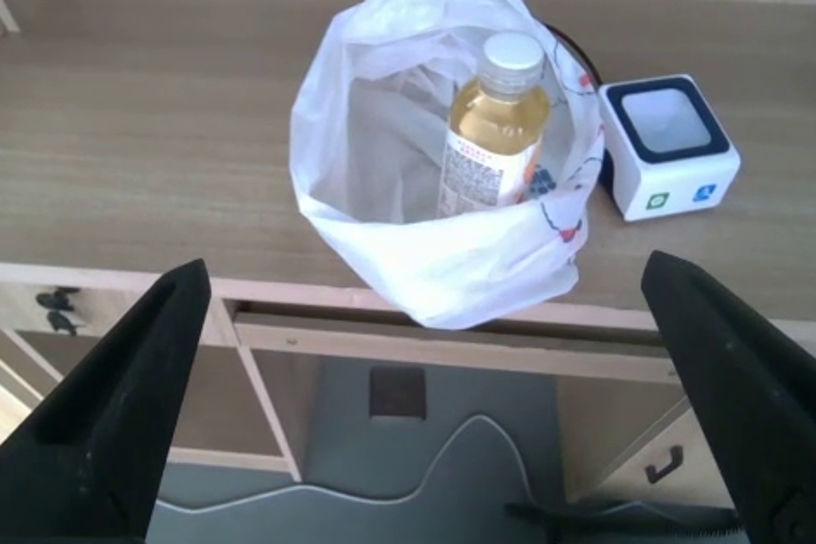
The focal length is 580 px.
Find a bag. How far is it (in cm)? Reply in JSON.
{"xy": [421, 262], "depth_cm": 35.3}
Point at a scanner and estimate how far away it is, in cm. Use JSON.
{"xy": [667, 142], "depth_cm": 45.1}
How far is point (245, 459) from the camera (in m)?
0.964
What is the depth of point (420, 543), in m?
0.957
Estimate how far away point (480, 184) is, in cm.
38.3
